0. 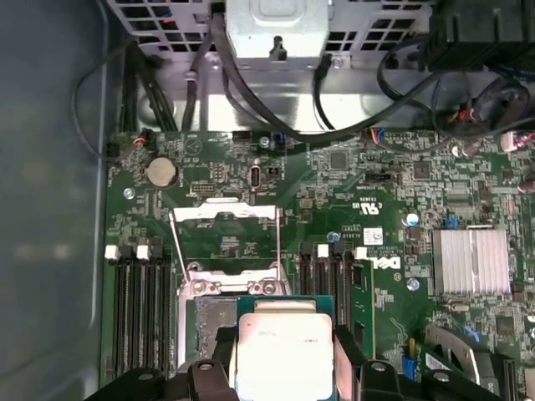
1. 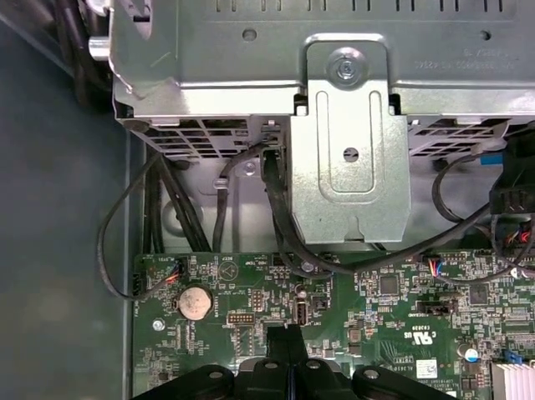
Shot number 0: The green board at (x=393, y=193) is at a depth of 23.0 cm.
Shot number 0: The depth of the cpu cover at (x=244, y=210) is 22.8 cm.
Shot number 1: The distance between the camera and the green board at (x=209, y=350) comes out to 20.7 cm.
